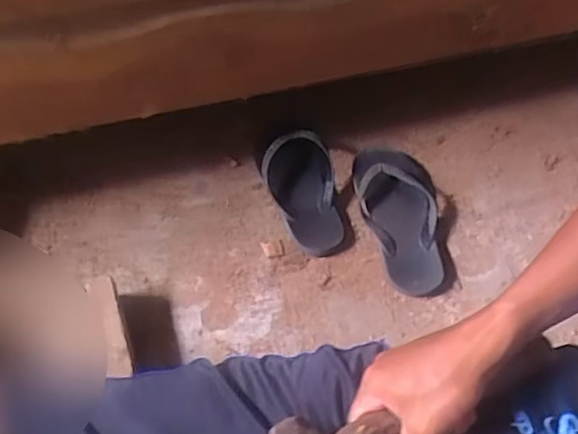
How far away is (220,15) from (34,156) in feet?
1.166

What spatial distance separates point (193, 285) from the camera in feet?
2.704

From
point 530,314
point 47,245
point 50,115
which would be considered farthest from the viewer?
point 47,245

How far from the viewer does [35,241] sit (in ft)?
2.880

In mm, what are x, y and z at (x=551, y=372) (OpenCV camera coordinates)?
(212, 125, 497)

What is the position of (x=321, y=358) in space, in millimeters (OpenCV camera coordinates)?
(30, 127, 560)

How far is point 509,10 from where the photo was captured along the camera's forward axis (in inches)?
33.83

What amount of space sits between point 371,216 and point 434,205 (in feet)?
0.316

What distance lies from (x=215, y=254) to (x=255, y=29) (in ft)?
1.007

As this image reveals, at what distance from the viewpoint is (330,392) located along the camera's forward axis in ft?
1.718

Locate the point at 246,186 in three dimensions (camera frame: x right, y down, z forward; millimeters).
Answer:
(-64, -47, 928)

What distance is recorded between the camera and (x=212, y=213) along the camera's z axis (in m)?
0.901

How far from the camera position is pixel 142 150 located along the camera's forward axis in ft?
3.211

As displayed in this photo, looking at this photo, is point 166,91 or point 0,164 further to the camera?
point 0,164

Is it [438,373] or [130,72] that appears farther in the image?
[130,72]

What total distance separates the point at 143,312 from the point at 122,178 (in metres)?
0.263

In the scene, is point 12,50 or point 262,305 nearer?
point 12,50

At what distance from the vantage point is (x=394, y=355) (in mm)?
477

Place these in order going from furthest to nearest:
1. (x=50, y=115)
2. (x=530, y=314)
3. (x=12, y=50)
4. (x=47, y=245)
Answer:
(x=47, y=245) → (x=50, y=115) → (x=12, y=50) → (x=530, y=314)

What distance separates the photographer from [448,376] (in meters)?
0.439

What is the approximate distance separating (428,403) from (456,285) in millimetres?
400

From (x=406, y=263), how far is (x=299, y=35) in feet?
1.092

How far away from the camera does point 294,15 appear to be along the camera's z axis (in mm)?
761
